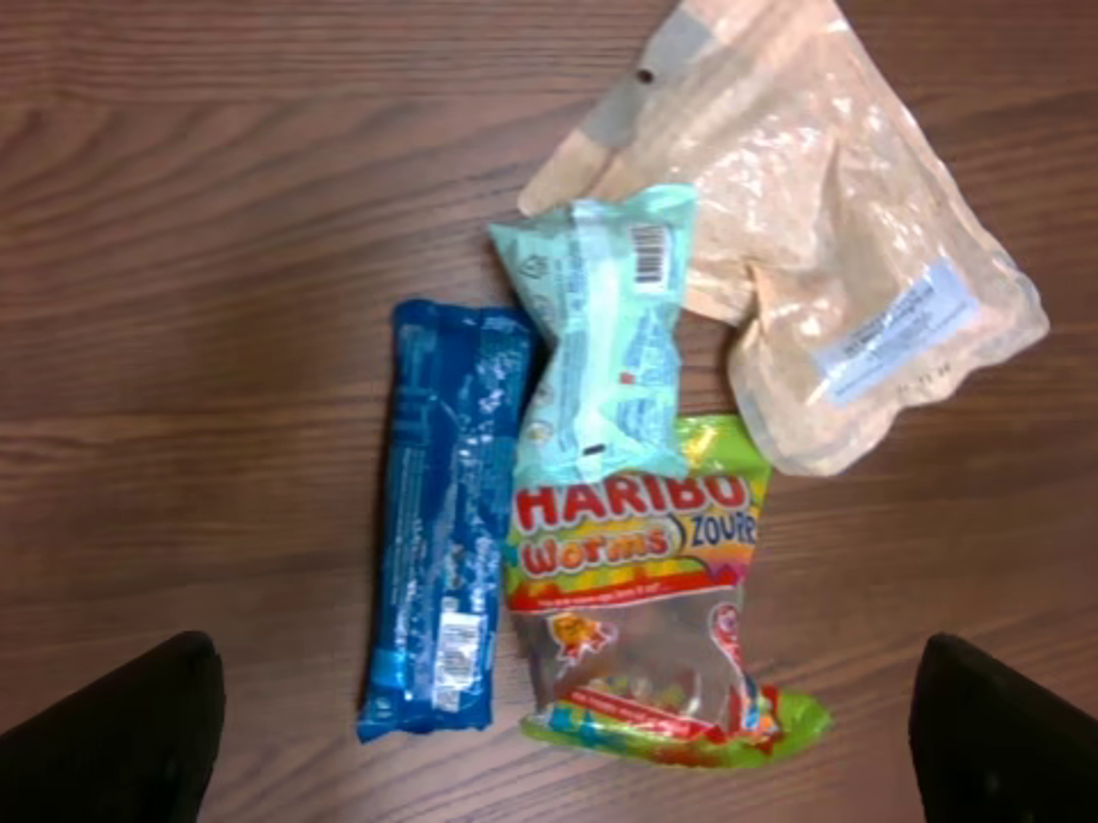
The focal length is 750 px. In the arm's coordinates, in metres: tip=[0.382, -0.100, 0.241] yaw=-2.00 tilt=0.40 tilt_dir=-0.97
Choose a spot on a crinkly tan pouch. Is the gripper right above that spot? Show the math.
Crinkly tan pouch: pixel (852, 264)
Going straight down, the gripper lands at: (441, 430)
Error right in the picture ≈ 0.179 m
Error up in the picture ≈ 0.072 m
Picture right, in the arm's axes = (cos(yaw), sin(yaw)) = (cos(-2.00), sin(-2.00)) = (-0.416, -0.909)
Picture up, in the arm's axes = (-sin(yaw), cos(yaw)) = (0.909, -0.416)
Move = error right * picture right + error up * picture up = 0.179 * (-0.416, -0.909) + 0.072 * (0.909, -0.416) = (-0.009, -0.193) m
New position = tip + move = (0.382, -0.100) + (-0.009, -0.193) = (0.373, -0.293) m
Length of the move = sqrt((-0.009)^2 + (-0.193)^2) = 0.193 m
Lined up (within 0.02 m)? 0.193 >= 0.02, so no
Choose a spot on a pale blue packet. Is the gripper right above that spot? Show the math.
Pale blue packet: pixel (595, 254)
Going straight down, the gripper lands at: (441, 430)
Error right in the picture ≈ 0.059 m
Error up in the picture ≈ 0.071 m
Picture right, in the arm's axes = (cos(yaw), sin(yaw)) = (cos(-2.00), sin(-2.00)) = (-0.416, -0.909)
Picture up, in the arm's axes = (-sin(yaw), cos(yaw)) = (0.909, -0.416)
Move = error right * picture right + error up * picture up = 0.059 * (-0.416, -0.909) + 0.071 * (0.909, -0.416) = (0.040, -0.083) m
New position = tip + move = (0.382, -0.100) + (0.040, -0.083) = (0.422, -0.183) m
Length of the move = sqrt(0.040^2 + (-0.083)^2) = 0.092 m
Lined up (within 0.02 m)? 0.092 >= 0.02, so no
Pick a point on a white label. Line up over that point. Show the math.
White label: pixel (932, 309)
Going straight down, the gripper lands at: (441, 430)
Error right in the picture ≈ 0.211 m
Error up in the picture ≈ 0.053 m
Picture right, in the arm's axes = (cos(yaw), sin(yaw)) = (cos(-2.00), sin(-2.00)) = (-0.416, -0.909)
Picture up, in the arm's axes = (-sin(yaw), cos(yaw)) = (0.909, -0.416)
Move = error right * picture right + error up * picture up = 0.211 * (-0.416, -0.909) + 0.053 * (0.909, -0.416) = (-0.040, -0.214) m
New position = tip + move = (0.382, -0.100) + (-0.040, -0.214) = (0.342, -0.314) m
Length of the move = sqrt((-0.040)^2 + (-0.214)^2) = 0.218 m
Lined up already (within 0.02 m)? 0.218 >= 0.02, so no
